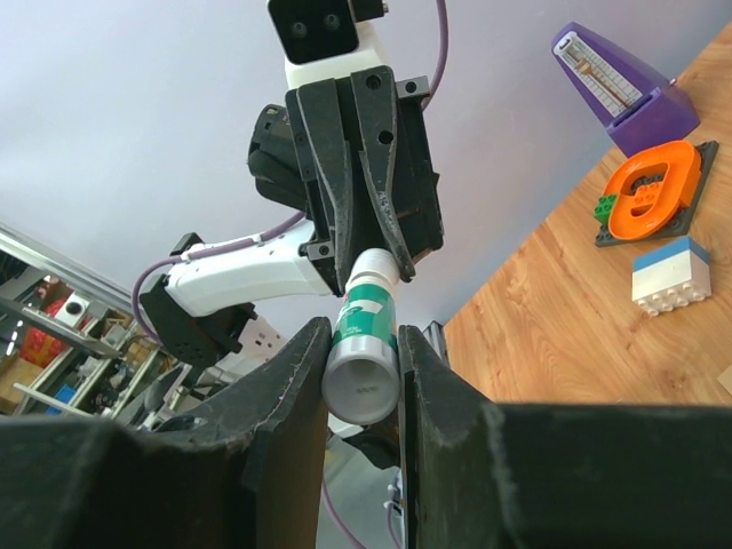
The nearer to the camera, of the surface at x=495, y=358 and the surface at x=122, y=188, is the surface at x=495, y=358.
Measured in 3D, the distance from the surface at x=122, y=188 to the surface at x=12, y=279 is 3.81m.
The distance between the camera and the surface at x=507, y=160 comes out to 0.80m.
